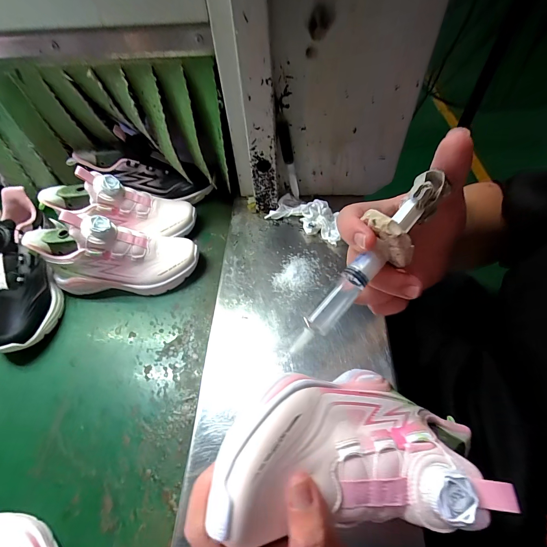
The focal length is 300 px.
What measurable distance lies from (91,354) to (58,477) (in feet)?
0.477

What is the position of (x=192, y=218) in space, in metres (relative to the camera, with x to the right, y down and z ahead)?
(-0.140, -0.094, 0.526)

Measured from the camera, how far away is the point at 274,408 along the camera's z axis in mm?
195

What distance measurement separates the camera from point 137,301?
0.479m

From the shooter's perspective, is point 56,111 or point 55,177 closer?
point 56,111

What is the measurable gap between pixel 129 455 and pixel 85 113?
0.486 meters

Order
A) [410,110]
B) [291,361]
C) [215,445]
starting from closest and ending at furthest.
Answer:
[215,445], [291,361], [410,110]

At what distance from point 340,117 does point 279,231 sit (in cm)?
19.0

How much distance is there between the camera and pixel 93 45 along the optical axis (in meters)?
0.373

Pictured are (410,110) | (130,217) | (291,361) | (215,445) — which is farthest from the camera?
(130,217)

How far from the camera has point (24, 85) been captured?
42.1cm

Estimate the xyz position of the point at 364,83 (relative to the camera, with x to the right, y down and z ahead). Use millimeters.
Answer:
(116, -241, 386)

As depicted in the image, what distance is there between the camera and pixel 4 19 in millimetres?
356

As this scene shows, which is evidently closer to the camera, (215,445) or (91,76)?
(215,445)

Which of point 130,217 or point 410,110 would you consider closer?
point 410,110

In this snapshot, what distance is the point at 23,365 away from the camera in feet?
1.394

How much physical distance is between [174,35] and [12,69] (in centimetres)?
23.0

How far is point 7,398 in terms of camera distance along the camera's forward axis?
1.324 feet

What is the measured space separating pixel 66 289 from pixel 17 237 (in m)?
0.096

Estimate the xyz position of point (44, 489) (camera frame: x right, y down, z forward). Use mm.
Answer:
(-257, 243, 342)

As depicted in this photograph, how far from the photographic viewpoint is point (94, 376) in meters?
0.413

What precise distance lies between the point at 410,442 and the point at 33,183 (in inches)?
26.69

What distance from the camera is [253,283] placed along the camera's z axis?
45.1 cm
